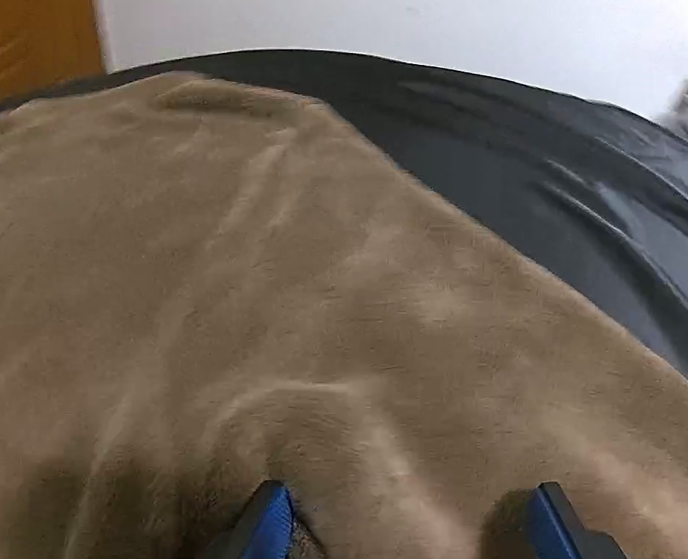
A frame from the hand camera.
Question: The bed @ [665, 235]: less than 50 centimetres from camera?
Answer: Yes

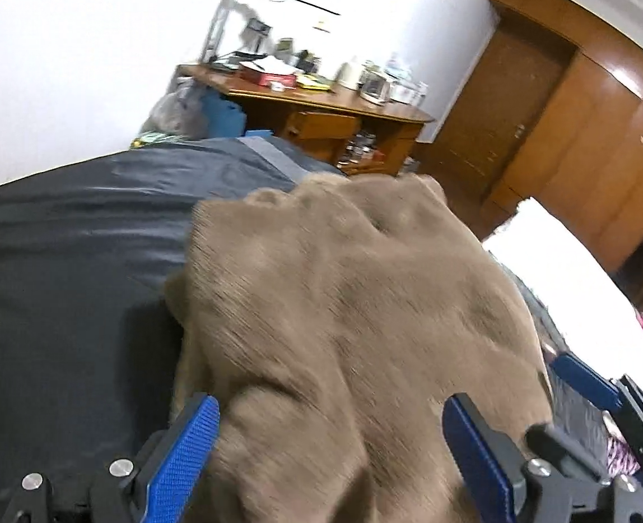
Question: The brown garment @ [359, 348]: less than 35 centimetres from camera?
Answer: Yes

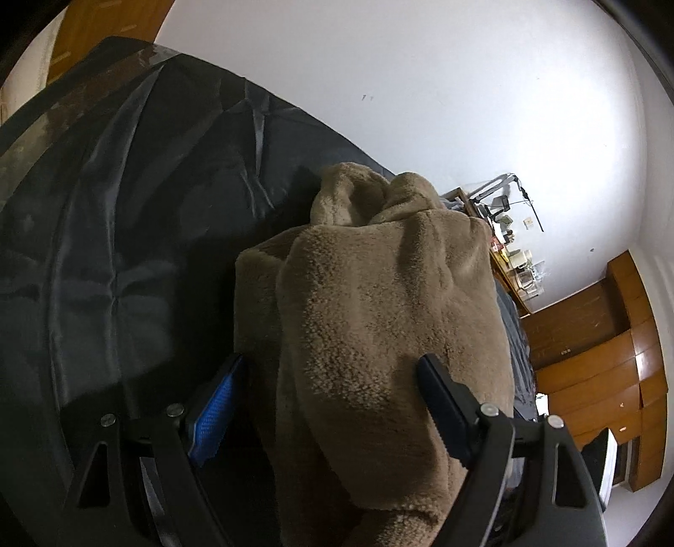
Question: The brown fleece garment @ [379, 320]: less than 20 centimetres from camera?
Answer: Yes

